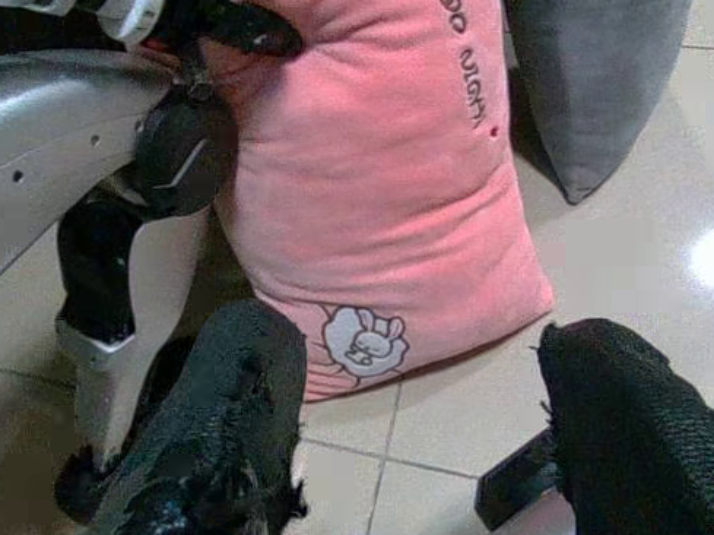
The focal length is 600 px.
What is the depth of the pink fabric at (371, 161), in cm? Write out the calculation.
True size ≈ 22.4 cm
Edge pixels: (229, 185), (509, 139)
Size in pixels = √((509 - 229)² + (185 - 139)²) = 284 px
Distance = focal length · true size / size in pixels = 600 · 22.4 / 284 = 47.3 cm
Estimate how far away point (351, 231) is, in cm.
45.6
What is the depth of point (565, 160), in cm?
61.6
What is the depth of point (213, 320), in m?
0.09
